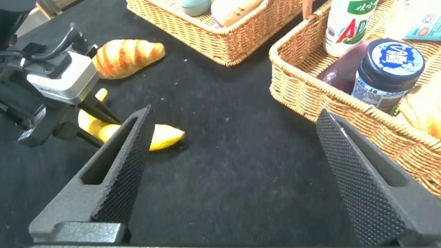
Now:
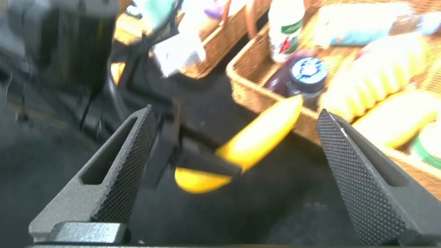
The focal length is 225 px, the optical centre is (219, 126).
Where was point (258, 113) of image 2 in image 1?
[302, 114]
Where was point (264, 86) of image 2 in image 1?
[318, 78]
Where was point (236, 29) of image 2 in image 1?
[282, 12]
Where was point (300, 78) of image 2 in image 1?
[384, 67]
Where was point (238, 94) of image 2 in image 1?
[276, 89]
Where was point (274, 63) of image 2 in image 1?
[327, 56]
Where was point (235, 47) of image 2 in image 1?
[277, 34]
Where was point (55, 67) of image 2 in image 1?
out of view
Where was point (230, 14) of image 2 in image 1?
out of view
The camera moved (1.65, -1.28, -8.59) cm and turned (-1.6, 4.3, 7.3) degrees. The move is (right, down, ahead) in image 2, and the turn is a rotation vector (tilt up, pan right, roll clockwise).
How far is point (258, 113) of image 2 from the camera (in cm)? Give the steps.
Same point in image 1: (302, 114)
Lens distortion: small
With the camera's turn undone = (302, 114) rotated by (1.6, -4.3, -7.3) degrees = (281, 99)
Shift in x = 281 - 258 = 23 px
Pixels from centre = 281 - 219 = 62 px
Depth = (focal length · move right - pixels from centre · move ahead) / shift = (225 · 1.65 - 62 · (-8.59)) / 23 = (371.25 - (-532.58)) / 23 = 903.83 / 23 = 39.3 cm
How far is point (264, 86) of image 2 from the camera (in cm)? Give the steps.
Same point in image 1: (318, 78)
Lens distortion: small
With the camera's turn undone = (318, 78) rotated by (1.6, -4.3, -7.3) degrees = (292, 62)
Shift in x = 292 - 264 = 28 px
Pixels from centre = 292 - 219 = 73 px
Depth = (focal length · move right - pixels from centre · move ahead) / shift = (225 · 1.65 - 73 · (-8.59)) / 28 = (371.25 - (-627.07)) / 28 = 998.32 / 28 = 35.7 cm
